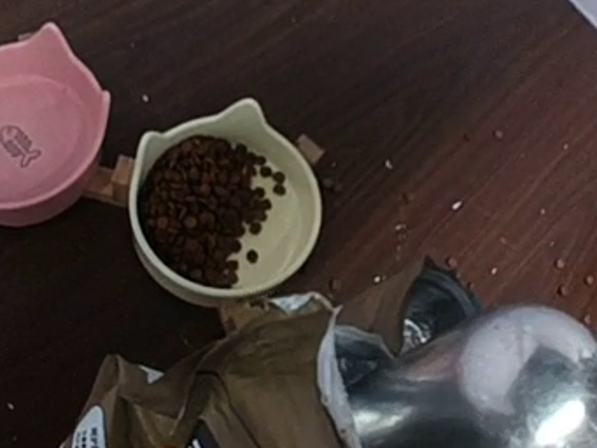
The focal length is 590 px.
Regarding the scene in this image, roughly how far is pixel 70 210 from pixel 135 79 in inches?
4.82

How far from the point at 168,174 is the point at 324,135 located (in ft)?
0.489

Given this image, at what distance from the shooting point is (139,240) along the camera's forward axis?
0.357m

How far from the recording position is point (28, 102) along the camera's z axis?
397 millimetres

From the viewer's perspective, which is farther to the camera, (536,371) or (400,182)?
(400,182)

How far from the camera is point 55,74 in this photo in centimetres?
39.8

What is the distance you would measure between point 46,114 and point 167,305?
163 millimetres

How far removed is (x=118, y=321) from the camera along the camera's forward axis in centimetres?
38.6

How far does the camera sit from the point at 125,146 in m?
0.433

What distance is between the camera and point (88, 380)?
36.7cm

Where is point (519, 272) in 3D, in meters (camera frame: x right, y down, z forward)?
(0.189, 0.043, 0.482)

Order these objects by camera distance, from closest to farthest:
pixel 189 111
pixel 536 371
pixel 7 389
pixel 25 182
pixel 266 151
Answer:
pixel 536 371, pixel 7 389, pixel 25 182, pixel 266 151, pixel 189 111

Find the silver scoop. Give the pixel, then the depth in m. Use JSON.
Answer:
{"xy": [489, 403], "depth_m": 0.142}

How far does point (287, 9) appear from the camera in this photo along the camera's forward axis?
52.2 centimetres

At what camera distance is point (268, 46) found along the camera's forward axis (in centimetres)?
50.0

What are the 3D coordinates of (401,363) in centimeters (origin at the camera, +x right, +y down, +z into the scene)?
(3.1, 4.2, 17.2)

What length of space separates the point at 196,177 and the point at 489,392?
28.0 cm

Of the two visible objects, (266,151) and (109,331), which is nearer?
(109,331)
